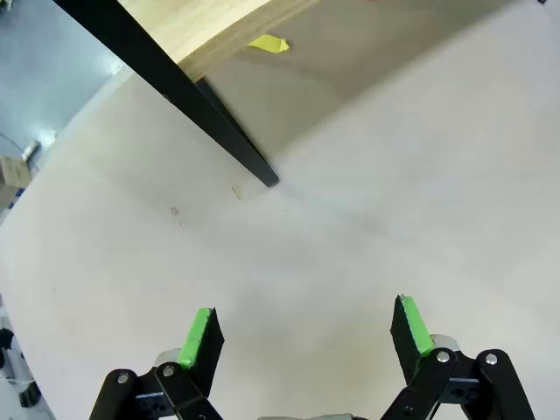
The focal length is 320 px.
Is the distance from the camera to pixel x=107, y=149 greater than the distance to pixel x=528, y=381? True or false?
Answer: True.
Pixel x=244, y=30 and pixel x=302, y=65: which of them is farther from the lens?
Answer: Pixel x=302, y=65.
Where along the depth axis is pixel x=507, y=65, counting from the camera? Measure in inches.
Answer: 9.0 inches.
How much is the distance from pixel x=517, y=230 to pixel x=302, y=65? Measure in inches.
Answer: 9.4 inches.
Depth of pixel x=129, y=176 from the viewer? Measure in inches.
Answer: 11.2 inches.
